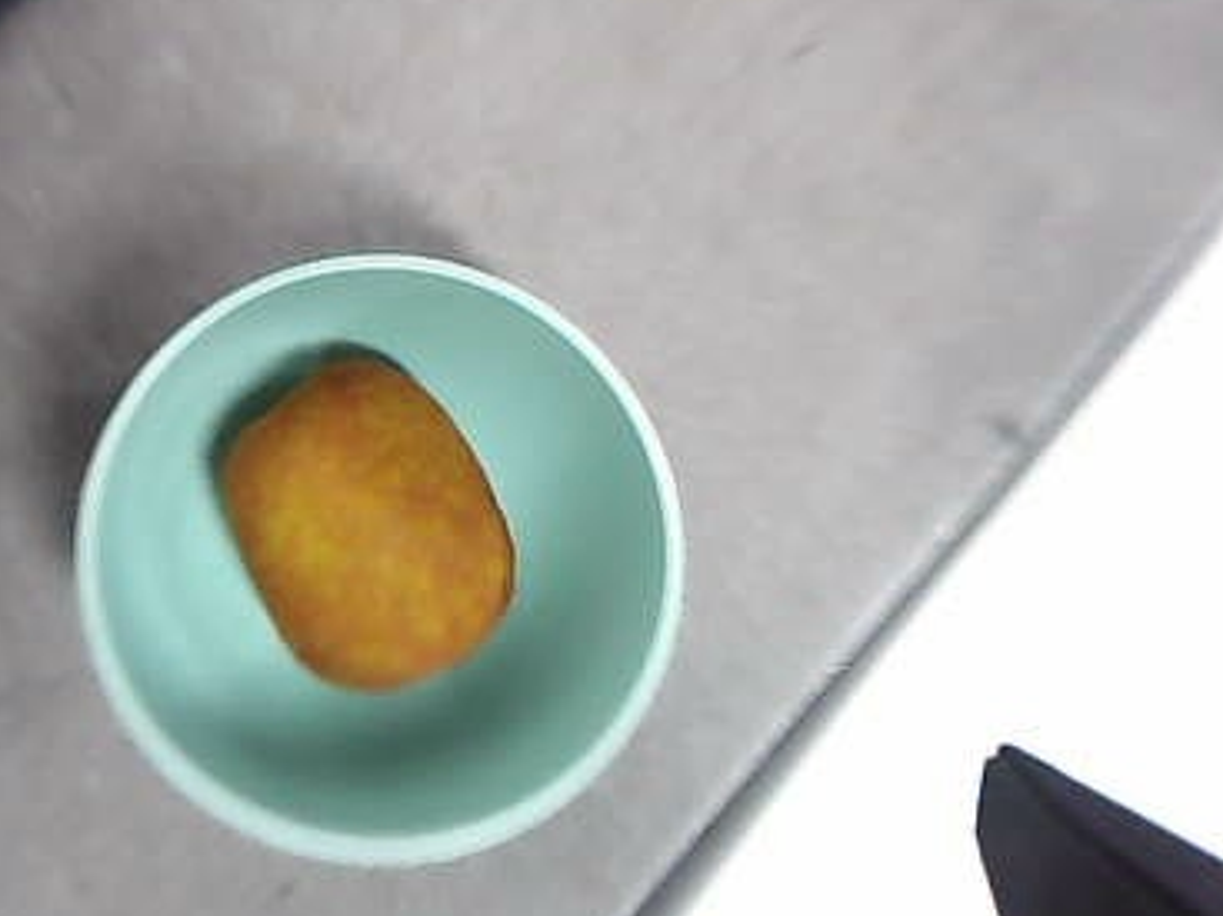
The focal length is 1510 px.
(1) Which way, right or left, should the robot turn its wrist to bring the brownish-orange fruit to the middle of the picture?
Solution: Left.
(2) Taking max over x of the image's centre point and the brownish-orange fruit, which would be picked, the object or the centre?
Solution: The centre.
